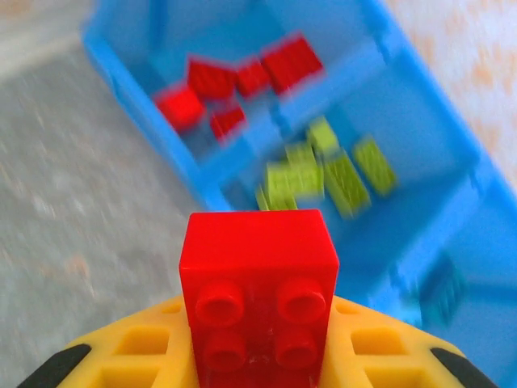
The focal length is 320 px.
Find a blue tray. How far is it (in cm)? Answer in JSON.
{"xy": [428, 256], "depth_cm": 25.7}
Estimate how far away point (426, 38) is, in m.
0.40
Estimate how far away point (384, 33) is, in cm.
29.4
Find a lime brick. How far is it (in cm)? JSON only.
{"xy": [368, 157], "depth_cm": 37.9}
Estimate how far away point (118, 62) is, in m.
0.26
